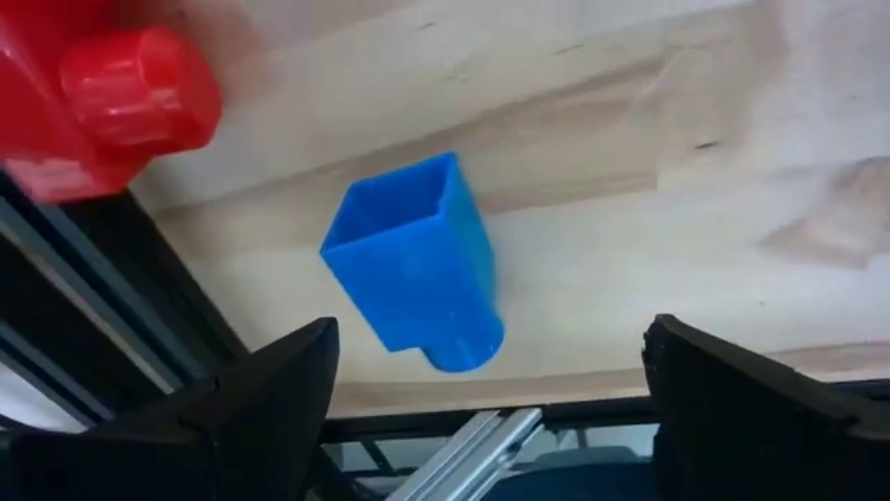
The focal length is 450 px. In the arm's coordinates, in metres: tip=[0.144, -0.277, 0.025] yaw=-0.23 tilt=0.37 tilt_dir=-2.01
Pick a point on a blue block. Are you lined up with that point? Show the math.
Blue block: pixel (415, 260)
Spot straight below the gripper: (491, 301)
Gap right in the picture ≈ -0.018 m
Gap up in the picture ≈ 0.016 m
Picture right, in the arm's axes = (cos(yaw), sin(yaw)) = (cos(-0.23), sin(-0.23)) = (0.974, -0.228)
Picture up, in the arm's axes = (-sin(yaw), cos(yaw)) = (0.228, 0.974)
Move = gap right × picture right + gap up × picture up = -0.018 × (0.974, -0.228) + 0.016 × (0.228, 0.974) = (-0.014, 0.020) m
Goal = tip + move = (0.144, -0.277) + (-0.014, 0.020) = (0.130, -0.257) m
Length of the move = √((-0.014)² + 0.020²) = 0.024 m
Lined up (within 0.02 m)? 0.024 ≥ 0.02, so no
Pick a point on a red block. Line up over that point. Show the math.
Red block: pixel (103, 103)
Spot straight below the gripper: (491, 301)
Gap right in the picture ≈ -0.082 m
Gap up in the picture ≈ 0.051 m
Picture right, in the arm's axes = (cos(yaw), sin(yaw)) = (cos(-0.23), sin(-0.23)) = (0.974, -0.228)
Picture up, in the arm's axes = (-sin(yaw), cos(yaw)) = (0.228, 0.974)
Move = gap right × picture right + gap up × picture up = -0.082 × (0.974, -0.228) + 0.051 × (0.228, 0.974) = (-0.068, 0.068) m
Goal = tip + move = (0.144, -0.277) + (-0.068, 0.068) = (0.076, -0.209) m
Length of the move = √((-0.068)² + 0.068²) = 0.096 m
Lined up before moving (within 0.02 m)? 0.096 ≥ 0.02, so no
